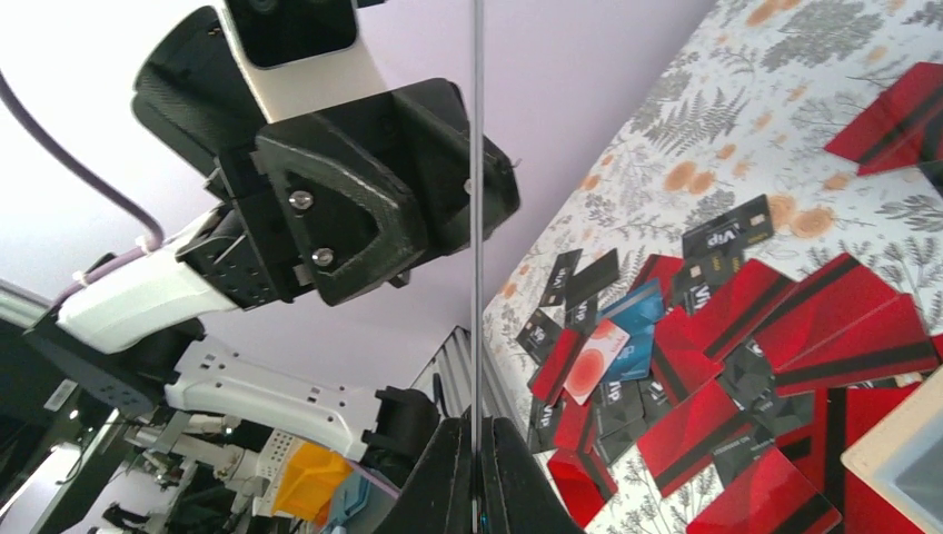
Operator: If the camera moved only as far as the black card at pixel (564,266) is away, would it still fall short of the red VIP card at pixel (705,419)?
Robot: No
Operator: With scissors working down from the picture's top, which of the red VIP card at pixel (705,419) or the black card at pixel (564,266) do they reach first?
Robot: The black card
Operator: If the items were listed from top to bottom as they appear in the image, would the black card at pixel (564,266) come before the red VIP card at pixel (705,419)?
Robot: Yes
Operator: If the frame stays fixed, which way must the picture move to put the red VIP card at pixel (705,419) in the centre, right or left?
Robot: Left
